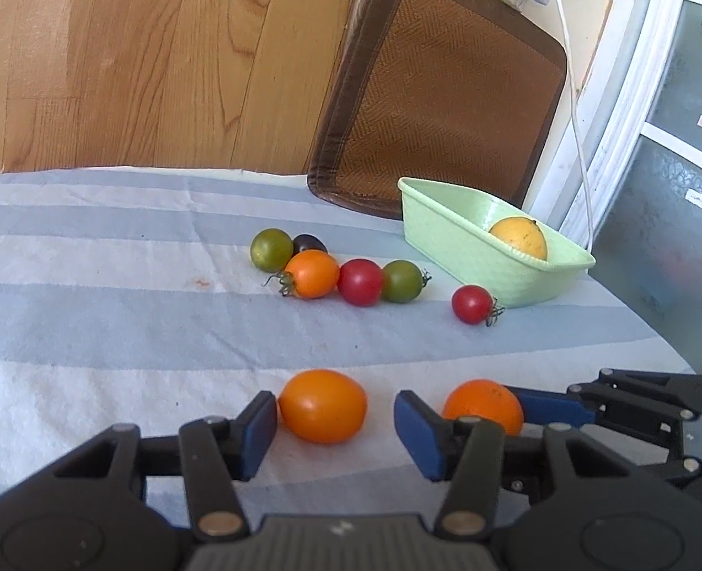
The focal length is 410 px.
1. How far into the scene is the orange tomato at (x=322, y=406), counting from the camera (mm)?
146
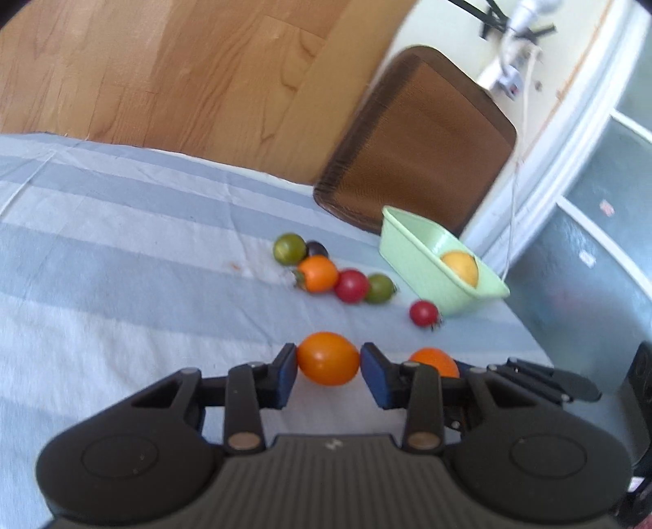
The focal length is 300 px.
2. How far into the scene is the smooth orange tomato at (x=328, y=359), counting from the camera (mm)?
144
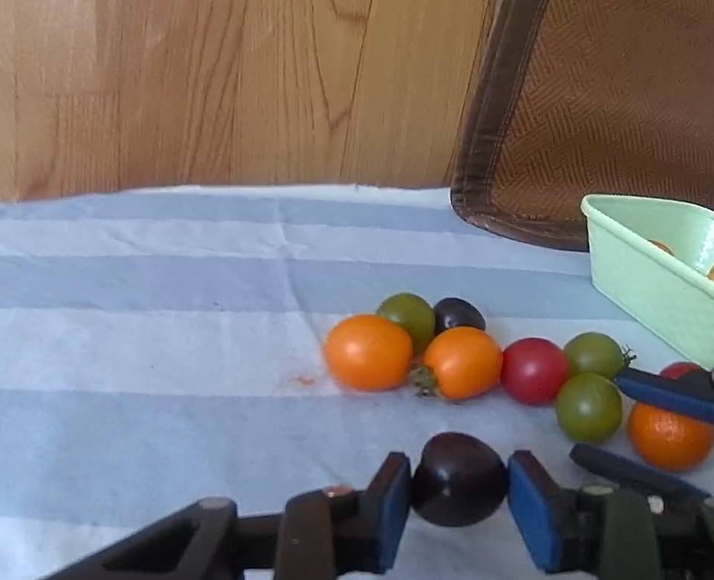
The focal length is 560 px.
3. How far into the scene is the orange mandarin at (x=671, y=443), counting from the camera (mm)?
187
